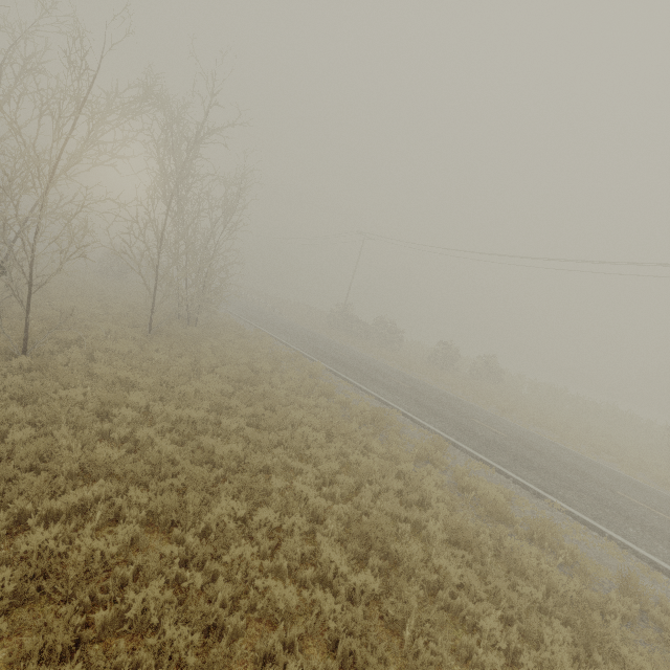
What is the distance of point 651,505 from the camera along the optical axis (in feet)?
38.1

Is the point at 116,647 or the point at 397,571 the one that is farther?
the point at 397,571

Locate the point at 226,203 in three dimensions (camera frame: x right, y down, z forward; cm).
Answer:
(-663, -803, 2048)

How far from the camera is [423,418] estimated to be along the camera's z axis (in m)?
15.0

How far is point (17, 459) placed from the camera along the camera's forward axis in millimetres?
6316

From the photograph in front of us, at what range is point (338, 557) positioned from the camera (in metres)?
5.70

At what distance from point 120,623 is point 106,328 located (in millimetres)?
14309

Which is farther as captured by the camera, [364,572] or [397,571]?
[397,571]

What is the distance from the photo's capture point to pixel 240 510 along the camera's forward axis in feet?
20.2

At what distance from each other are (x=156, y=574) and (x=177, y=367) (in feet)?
29.7

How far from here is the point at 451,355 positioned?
99.3 feet

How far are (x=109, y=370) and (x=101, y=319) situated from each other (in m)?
7.91

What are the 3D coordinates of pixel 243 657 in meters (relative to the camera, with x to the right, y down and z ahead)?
(-1.18, 4.15, 4.31)

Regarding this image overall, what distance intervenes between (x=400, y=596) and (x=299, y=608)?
5.58ft

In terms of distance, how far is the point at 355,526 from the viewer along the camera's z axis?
7164 millimetres

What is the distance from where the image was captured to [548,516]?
31.3 ft

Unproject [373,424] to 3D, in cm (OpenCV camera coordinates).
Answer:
(150, 351, 1314)

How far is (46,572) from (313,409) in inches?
343

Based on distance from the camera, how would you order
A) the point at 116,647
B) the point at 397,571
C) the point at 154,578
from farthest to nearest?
the point at 397,571, the point at 154,578, the point at 116,647

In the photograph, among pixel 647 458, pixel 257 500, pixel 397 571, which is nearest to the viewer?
pixel 397 571

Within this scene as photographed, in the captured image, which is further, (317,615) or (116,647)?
(317,615)

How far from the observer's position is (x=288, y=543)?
5.88 m

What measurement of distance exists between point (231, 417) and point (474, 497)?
746 centimetres
